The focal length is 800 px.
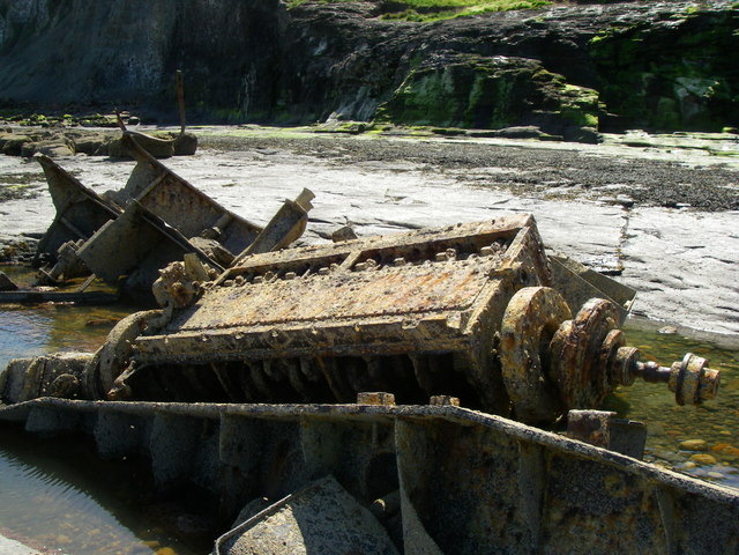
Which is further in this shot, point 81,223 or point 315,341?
point 81,223

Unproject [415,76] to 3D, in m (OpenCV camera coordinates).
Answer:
(1.64, -7.20, 28.64)

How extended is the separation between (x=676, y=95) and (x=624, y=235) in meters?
17.3

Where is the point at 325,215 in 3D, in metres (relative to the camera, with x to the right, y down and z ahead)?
(-0.61, -0.84, 10.87)

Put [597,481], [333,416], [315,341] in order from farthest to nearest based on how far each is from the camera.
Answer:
1. [315,341]
2. [333,416]
3. [597,481]

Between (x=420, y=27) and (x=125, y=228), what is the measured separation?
2756 cm

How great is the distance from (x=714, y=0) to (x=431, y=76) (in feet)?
31.7

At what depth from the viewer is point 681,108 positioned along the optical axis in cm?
2378

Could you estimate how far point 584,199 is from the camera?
11016mm

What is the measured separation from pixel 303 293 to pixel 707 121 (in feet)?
70.4

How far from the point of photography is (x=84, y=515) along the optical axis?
458 cm

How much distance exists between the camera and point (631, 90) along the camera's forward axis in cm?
2492

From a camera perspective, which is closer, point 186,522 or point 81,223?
point 186,522

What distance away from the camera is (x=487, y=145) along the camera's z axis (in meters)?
20.5

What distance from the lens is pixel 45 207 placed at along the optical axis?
1302 centimetres

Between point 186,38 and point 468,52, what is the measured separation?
24965mm

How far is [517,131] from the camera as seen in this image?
2272 centimetres

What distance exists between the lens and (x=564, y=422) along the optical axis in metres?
4.22

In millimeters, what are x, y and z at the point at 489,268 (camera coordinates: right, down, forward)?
(638, -46, 4250)

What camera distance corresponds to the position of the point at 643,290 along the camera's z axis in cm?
764

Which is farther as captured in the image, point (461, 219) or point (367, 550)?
point (461, 219)

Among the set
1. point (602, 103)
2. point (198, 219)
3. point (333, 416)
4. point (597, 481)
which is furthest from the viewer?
point (602, 103)

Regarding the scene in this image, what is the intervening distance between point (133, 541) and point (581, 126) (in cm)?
1980
